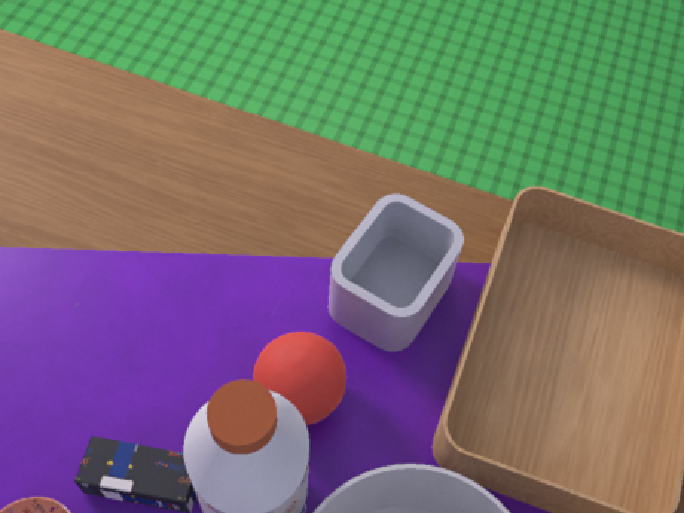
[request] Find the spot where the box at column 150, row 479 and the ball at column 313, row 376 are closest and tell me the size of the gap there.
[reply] 1.8 inches
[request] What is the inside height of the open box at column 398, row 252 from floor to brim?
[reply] 1.8 inches
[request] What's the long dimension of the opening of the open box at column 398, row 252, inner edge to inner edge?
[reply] 2.8 inches
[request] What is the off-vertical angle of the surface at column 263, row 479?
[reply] 29 deg
